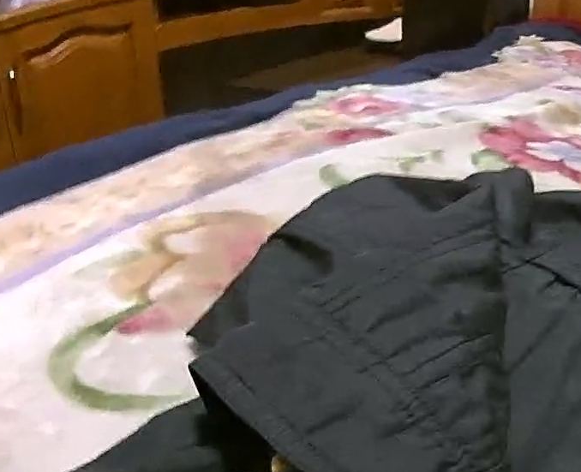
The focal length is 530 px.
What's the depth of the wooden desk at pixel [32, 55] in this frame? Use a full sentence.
In camera coordinates, the wooden desk at pixel [32, 55] has a depth of 954 mm.
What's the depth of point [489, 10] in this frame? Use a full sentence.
In camera coordinates, point [489, 10] has a depth of 1348 mm.
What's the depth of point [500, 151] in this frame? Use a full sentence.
In camera coordinates, point [500, 151] has a depth of 530 mm.
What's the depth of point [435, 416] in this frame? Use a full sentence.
In camera coordinates, point [435, 416] has a depth of 161 mm.
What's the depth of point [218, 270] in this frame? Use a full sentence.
In camera coordinates, point [218, 270] has a depth of 351 mm.
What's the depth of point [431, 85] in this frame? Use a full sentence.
In camera coordinates, point [431, 85] has a depth of 884 mm.
